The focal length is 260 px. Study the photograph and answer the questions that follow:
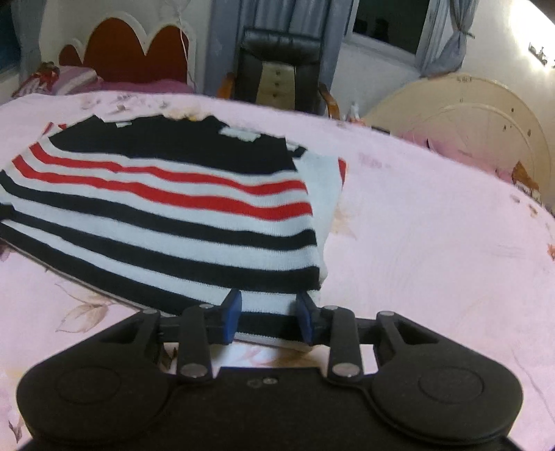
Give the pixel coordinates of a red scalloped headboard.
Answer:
[135,49]

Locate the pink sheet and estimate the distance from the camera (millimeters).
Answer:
(434,243), 263 millimeters

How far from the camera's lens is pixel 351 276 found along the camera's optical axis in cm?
21.7

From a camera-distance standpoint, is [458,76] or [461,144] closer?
[458,76]

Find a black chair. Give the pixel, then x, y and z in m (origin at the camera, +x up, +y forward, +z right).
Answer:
(278, 62), at (0.917, 1.140, 0.030)

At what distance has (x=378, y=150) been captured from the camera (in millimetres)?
405

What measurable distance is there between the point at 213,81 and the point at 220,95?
0.542 meters

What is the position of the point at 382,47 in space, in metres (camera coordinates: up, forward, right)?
(1.196, 1.197, 0.697)

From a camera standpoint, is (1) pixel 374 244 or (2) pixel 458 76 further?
(2) pixel 458 76

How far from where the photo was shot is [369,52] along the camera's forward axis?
4.024 ft

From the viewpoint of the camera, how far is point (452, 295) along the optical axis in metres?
0.213

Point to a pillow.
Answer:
(69,80)

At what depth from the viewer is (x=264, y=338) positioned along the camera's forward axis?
0.532ft

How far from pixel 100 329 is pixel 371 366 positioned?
188 mm

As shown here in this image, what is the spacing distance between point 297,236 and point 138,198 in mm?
149

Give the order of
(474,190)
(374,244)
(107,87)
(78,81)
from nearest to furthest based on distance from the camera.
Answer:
(374,244) → (474,190) → (78,81) → (107,87)

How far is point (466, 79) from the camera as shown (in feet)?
3.485

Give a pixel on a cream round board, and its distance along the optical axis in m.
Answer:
(468, 118), 1.239 m

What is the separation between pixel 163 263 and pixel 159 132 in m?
0.243

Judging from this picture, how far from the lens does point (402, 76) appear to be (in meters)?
1.276

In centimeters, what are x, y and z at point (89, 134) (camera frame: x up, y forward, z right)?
(15.9, 30.3, -28.4)

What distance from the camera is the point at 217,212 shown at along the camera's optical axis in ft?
0.733
